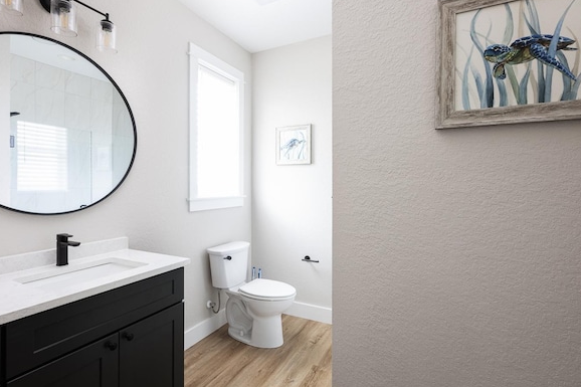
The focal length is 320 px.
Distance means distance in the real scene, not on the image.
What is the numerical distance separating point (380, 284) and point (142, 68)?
202 centimetres

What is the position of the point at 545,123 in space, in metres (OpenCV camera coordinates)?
(0.68, -0.19, 0.87)

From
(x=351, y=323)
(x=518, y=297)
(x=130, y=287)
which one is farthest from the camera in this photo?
(x=130, y=287)

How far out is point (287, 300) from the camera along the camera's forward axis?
2.47m

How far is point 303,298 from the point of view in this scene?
3.15 metres

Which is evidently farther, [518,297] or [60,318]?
[60,318]

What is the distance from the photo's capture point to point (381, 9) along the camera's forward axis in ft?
3.41

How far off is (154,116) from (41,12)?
79 cm

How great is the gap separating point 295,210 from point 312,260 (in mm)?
504

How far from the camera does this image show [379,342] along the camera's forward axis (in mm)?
1080

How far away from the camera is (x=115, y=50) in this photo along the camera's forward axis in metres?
1.80

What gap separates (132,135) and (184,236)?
856 mm

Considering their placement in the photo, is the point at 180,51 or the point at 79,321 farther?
the point at 180,51

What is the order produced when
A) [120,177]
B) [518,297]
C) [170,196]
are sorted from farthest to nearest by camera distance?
1. [170,196]
2. [120,177]
3. [518,297]

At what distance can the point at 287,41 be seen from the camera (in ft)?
10.1

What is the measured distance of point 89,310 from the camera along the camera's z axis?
1.34 m

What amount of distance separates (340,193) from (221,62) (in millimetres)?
2231

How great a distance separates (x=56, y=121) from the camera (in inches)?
67.0

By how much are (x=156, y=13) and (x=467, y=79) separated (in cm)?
215

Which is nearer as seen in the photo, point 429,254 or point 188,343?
point 429,254

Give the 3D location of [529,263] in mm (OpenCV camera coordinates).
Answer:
(655, 193, 892)

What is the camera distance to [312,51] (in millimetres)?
3030

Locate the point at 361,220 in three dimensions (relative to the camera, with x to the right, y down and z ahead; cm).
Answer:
(24, 9, 109)
